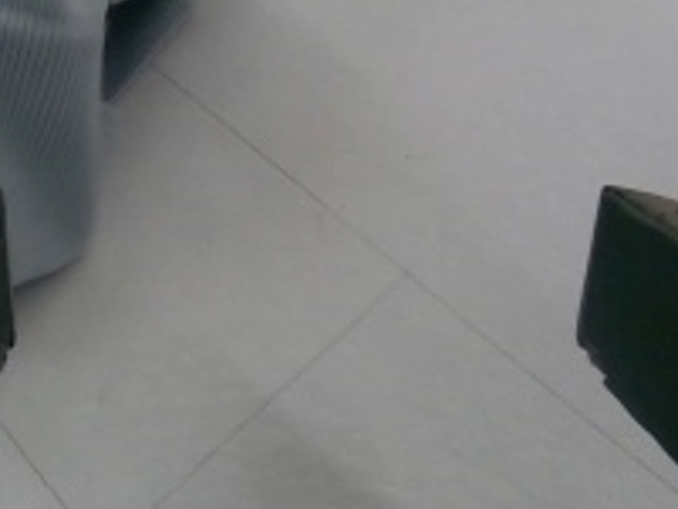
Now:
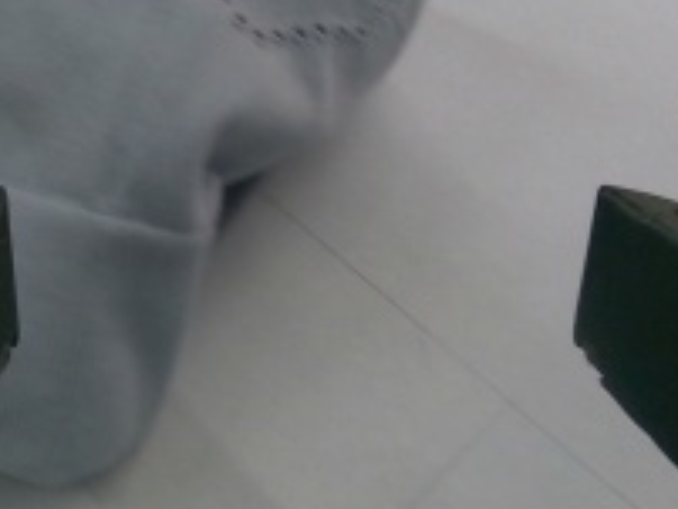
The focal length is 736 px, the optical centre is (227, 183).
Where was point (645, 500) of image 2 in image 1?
[535, 363]
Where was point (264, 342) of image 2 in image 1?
[146, 212]
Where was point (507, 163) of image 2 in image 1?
[416, 35]
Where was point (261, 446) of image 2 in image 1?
[136, 317]
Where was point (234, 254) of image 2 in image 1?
[118, 123]
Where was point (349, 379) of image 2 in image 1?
[235, 249]
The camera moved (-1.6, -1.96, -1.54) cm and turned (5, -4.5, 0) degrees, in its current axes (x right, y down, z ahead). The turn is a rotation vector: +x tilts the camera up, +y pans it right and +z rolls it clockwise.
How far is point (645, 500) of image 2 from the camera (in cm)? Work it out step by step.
Match in image 1: (535, 363)
Lens distortion: small
Without the rotation = (535, 363) rotated by (-5, 4.5, 0) degrees = (615, 441)
Parallax in y = 441 - 500 = -59 px
Pixels from centre = 441 - 183 = 258 px
Depth = (focal length × move down - pixels from centre × move ahead) / parallax = (736 × (-1.96) - 258 × (-1.54)) / (-59) = (-1442.56 - (-397.32)) / (-59) = -1045.24 / (-59) = 17.7 cm
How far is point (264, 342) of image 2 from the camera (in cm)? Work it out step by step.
Match in image 1: (146, 212)
Lens distortion: small
Without the rotation = (146, 212) rotated by (-5, 4.5, 0) degrees = (204, 276)
Parallax in y = 276 - 342 = -66 px
Pixels from centre = 276 - 183 = 93 px
Depth = (focal length × move down - pixels from centre × move ahead) / parallax = (736 × (-1.96) - 93 × (-1.54)) / (-66) = (-1442.56 - (-143.22)) / (-66) = -1299.34 / (-66) = 19.7 cm
